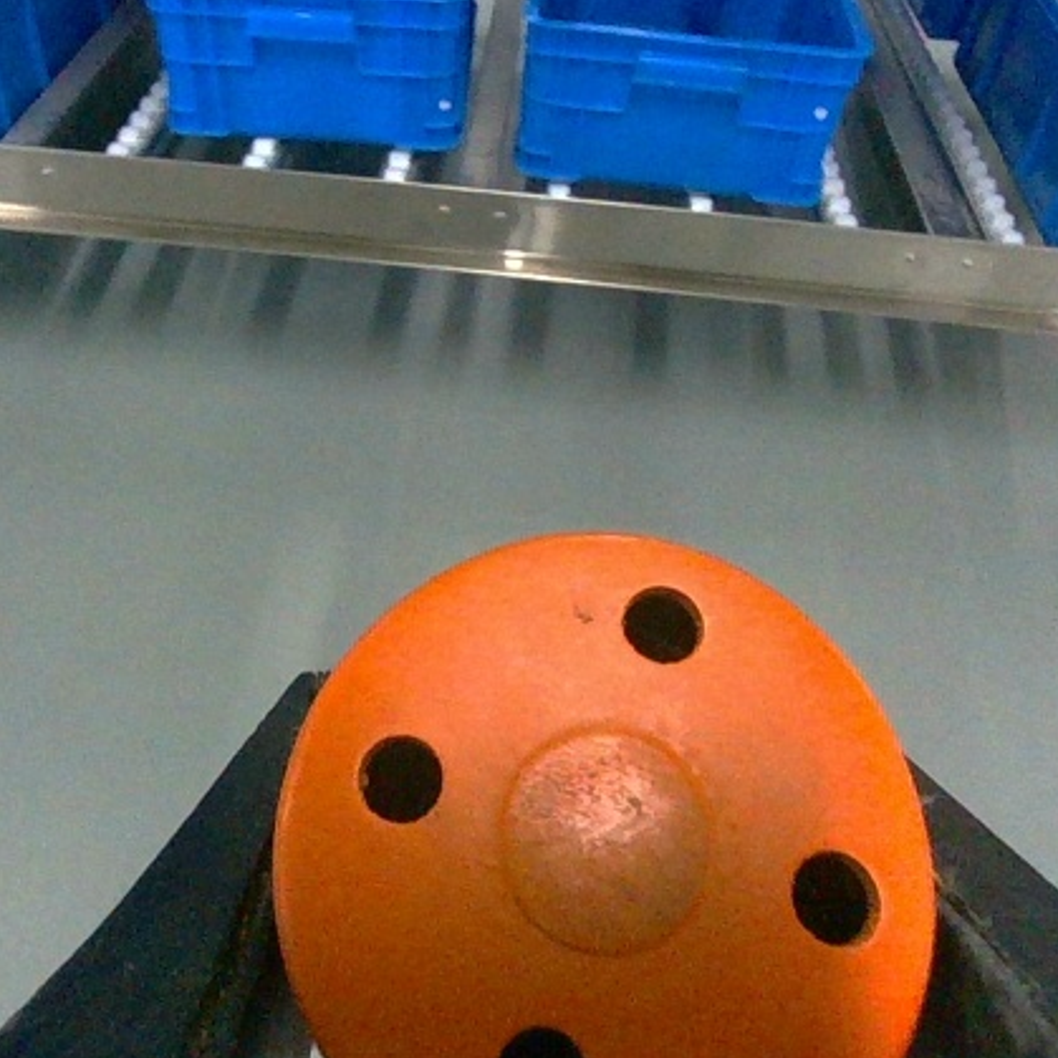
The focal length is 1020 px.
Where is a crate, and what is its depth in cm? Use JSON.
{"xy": [710, 79], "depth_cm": 94.5}
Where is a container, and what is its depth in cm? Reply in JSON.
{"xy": [334, 41], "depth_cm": 98.5}
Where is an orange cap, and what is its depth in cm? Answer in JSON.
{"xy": [599, 819], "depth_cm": 6.7}
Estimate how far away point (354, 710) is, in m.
0.072
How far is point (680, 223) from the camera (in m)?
1.001
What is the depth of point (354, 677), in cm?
7.3
